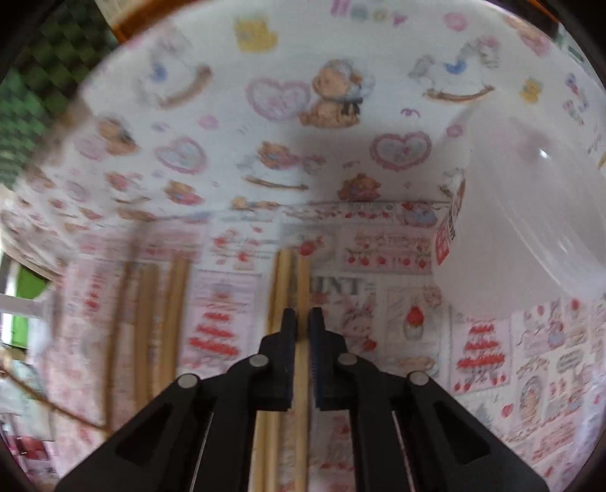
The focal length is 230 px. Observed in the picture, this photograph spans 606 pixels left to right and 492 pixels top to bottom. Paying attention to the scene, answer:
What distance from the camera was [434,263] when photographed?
12.6 cm

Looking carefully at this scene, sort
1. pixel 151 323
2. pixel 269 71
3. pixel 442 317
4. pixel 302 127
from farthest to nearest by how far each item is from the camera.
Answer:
pixel 151 323
pixel 442 317
pixel 302 127
pixel 269 71

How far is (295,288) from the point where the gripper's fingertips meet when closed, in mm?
19

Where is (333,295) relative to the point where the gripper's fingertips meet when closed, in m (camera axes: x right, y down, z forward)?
(0.017, -0.014, 0.002)

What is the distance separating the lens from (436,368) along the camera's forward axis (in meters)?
0.103

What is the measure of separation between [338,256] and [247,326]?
0.227 ft

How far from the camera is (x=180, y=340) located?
13.3 cm

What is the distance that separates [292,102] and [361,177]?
0.198ft

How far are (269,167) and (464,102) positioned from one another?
0.348ft

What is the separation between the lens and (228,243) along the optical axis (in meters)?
0.157

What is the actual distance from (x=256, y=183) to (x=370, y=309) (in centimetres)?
10.0

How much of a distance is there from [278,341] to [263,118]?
0.322 feet

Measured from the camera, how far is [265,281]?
14.1 cm

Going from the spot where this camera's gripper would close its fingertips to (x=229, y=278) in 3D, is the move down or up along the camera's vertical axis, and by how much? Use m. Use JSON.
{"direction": "up", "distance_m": 0.021}

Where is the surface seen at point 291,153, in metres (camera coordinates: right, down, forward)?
(-0.005, -0.052, 0.110)

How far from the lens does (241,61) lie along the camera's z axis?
0.201ft

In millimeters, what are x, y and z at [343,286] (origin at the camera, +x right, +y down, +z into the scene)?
(24, 18, 132)

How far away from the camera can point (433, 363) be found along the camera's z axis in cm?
10.5

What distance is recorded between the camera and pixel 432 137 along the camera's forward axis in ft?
0.292

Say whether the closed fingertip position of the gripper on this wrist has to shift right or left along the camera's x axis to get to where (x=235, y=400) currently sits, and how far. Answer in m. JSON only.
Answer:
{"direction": "left", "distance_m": 0.021}

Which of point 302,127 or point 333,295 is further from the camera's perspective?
point 333,295

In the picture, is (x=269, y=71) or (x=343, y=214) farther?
(x=343, y=214)

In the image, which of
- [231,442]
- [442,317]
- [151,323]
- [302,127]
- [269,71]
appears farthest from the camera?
[151,323]

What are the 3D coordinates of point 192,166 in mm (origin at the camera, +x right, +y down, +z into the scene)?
(-65, -52, 119)

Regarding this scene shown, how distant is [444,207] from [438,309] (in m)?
0.072

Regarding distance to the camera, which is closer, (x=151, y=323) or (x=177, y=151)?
(x=177, y=151)

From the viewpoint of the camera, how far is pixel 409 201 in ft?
0.456
